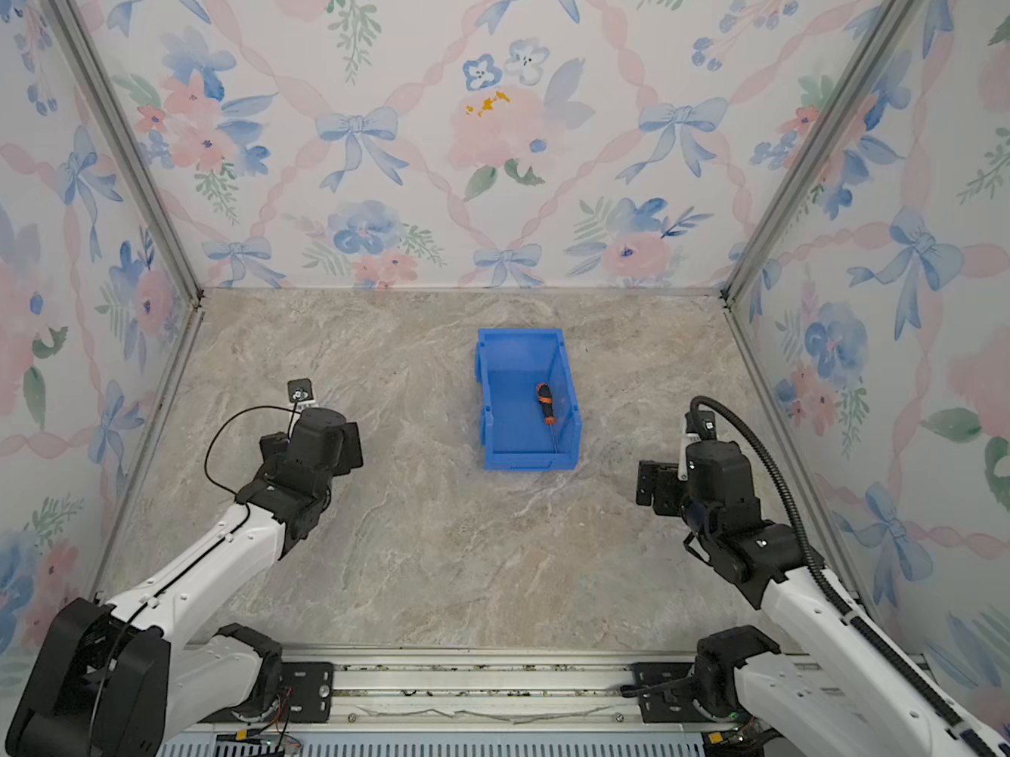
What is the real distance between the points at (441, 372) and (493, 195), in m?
0.35
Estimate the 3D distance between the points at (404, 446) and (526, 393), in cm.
25.7
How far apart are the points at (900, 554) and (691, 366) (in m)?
0.42
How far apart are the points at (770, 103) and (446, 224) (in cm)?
58.6
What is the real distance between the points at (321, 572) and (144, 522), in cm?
30.4
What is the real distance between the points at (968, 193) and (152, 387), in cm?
132.9
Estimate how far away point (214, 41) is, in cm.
86.5
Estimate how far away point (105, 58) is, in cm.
87.8
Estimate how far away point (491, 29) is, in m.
0.86
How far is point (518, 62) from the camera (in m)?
0.89
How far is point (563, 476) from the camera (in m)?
0.95
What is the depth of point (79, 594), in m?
0.89
